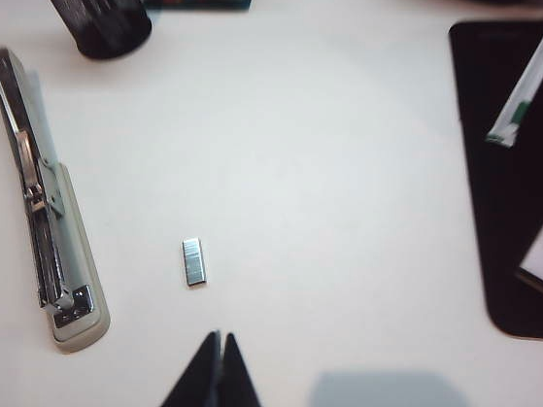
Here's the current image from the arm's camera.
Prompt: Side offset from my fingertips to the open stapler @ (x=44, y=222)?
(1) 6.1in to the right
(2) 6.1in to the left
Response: (2)

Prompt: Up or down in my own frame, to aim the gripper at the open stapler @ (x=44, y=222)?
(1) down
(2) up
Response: (1)

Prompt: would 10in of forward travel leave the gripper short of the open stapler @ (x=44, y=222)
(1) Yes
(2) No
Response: (2)

